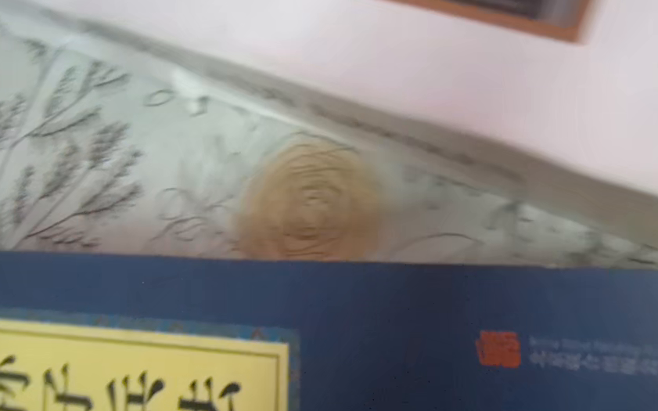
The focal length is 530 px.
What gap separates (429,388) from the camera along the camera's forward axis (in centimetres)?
8.6

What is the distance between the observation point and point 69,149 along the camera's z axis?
18.3 cm

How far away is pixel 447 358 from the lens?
3.34 inches

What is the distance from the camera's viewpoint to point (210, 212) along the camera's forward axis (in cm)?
15.2

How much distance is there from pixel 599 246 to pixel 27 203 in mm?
164

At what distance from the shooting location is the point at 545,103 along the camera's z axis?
0.259ft

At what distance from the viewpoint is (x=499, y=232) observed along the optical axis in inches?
4.43

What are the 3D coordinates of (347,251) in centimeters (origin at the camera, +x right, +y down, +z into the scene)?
(0.6, 1.1, 13.0)

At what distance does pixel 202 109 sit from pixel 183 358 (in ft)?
0.239

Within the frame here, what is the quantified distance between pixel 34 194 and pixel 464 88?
0.473ft

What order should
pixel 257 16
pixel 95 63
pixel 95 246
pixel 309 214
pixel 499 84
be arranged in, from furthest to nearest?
pixel 95 63, pixel 95 246, pixel 309 214, pixel 257 16, pixel 499 84

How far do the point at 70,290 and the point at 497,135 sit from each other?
0.322 ft

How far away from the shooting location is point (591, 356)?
0.239ft

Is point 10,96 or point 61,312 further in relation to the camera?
point 10,96

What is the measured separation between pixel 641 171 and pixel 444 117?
0.033 meters

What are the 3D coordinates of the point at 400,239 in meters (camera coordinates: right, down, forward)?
(0.018, 0.007, 0.124)

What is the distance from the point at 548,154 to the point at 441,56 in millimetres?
25

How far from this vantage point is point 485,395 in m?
0.081

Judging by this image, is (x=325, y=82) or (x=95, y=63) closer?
(x=325, y=82)

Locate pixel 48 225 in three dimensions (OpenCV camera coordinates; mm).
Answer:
(-76, 7, 178)

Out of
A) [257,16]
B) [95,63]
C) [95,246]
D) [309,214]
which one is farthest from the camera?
[95,63]

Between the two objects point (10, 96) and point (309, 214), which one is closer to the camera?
point (309, 214)

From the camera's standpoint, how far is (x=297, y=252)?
13.6cm
